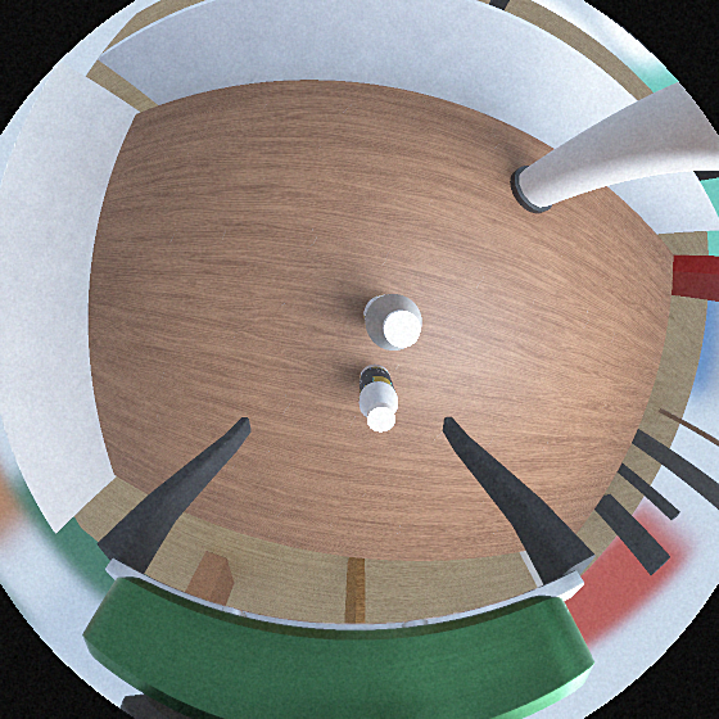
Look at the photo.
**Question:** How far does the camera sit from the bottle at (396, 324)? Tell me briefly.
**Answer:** Close to 210 millimeters.

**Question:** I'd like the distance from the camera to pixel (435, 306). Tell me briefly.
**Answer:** About 388 millimeters from the camera.

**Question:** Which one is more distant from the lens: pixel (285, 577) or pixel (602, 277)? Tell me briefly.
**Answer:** Farther: pixel (285, 577)

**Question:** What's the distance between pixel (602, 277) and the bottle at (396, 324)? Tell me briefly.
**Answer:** Somewhere around 522 millimeters.

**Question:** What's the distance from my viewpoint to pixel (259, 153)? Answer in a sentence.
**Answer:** It's about 325 millimeters away.

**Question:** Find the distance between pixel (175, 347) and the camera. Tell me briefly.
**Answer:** Somewhere near 405 millimeters.

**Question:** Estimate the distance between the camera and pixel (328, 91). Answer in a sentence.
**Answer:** That's 293 millimeters.

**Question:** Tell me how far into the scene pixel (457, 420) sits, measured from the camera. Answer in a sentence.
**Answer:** Pixel (457, 420) sits about 433 millimeters away.

